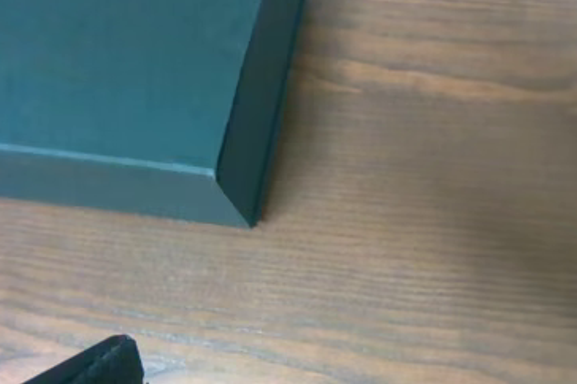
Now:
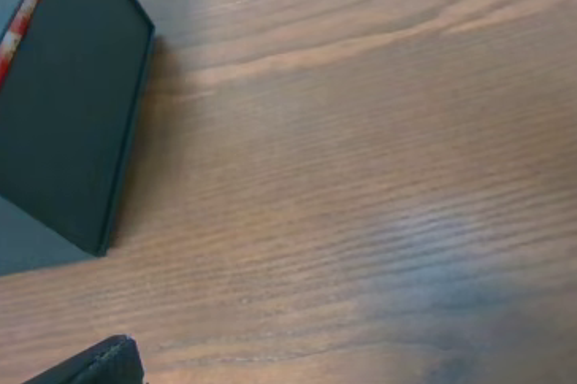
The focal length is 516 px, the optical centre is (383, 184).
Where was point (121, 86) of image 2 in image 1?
[283, 63]
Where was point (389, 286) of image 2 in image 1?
[484, 328]
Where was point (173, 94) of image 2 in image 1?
[321, 78]
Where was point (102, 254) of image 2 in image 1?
[254, 225]
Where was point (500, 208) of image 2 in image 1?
[576, 292]
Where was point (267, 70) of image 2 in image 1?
[411, 87]
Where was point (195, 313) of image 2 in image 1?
[333, 303]
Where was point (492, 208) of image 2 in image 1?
[571, 290]
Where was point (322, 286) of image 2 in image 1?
[434, 312]
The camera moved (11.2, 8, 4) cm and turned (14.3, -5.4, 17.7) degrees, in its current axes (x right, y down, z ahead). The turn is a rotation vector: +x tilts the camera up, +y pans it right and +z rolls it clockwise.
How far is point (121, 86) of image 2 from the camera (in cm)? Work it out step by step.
Match in image 1: (283, 63)
Lens distortion: small
Without the rotation = (283, 63) rotated by (-14.3, 5.4, -17.7) degrees = (322, 220)
Shift in x = 322 - 121 = 201 px
Pixels from centre = 322 - 383 = -61 px
Depth = (focal length * move right - pixels from centre * move ahead) / shift = (516 * 11.2 - (-61) * 4) / 201 = (5779.2 - (-244)) / 201 = 6023.2 / 201 = 30.0 cm
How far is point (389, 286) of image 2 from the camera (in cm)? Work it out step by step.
Match in image 1: (484, 328)
Lens distortion: small
Without the rotation = (484, 328) rotated by (-14.3, 5.4, -17.7) degrees = (614, 432)
Shift in x = 614 - 389 = 225 px
Pixels from centre = 614 - 383 = 231 px
Depth = (focal length * move right - pixels from centre * move ahead) / shift = (516 * 11.2 - 231 * 4) / 225 = (5779.2 - 924) / 225 = 4855.2 / 225 = 21.6 cm
